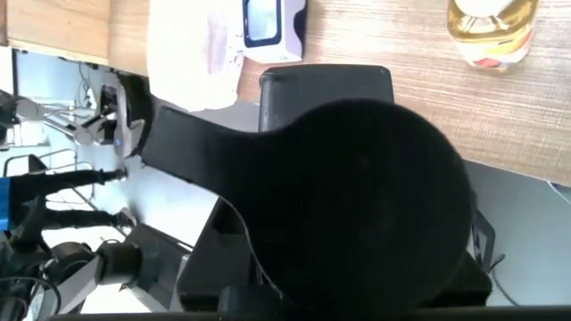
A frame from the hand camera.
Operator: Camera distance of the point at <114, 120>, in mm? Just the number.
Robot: 2088
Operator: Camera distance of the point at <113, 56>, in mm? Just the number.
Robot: 924
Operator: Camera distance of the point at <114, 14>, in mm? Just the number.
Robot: 905
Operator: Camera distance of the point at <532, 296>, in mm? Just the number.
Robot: 877
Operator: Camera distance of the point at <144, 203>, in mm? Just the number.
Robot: 2293
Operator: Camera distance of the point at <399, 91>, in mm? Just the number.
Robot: 404
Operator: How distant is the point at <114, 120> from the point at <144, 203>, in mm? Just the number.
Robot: 670
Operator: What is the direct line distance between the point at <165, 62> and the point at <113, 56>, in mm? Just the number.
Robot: 521
